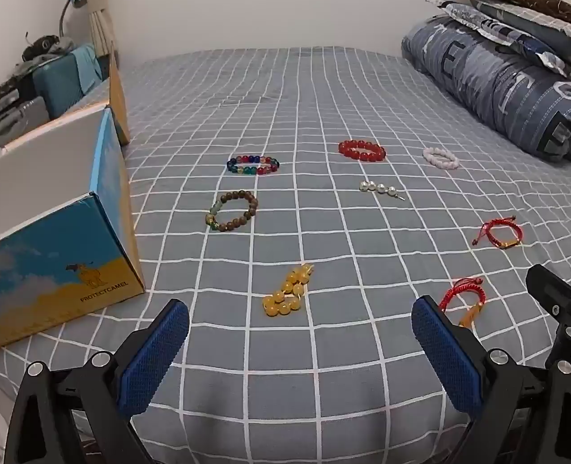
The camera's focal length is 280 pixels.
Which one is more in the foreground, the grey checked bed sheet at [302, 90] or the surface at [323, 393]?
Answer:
The surface at [323, 393].
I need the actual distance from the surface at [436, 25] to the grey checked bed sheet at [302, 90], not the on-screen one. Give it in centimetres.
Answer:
About 70 centimeters.
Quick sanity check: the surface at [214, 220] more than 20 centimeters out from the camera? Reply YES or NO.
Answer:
YES.
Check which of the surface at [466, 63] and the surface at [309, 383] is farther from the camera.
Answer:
The surface at [466, 63].
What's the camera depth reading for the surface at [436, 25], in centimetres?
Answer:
About 76 centimeters.
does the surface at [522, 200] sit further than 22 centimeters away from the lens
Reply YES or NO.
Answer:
YES.
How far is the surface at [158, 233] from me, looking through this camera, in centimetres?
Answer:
About 29 centimeters.
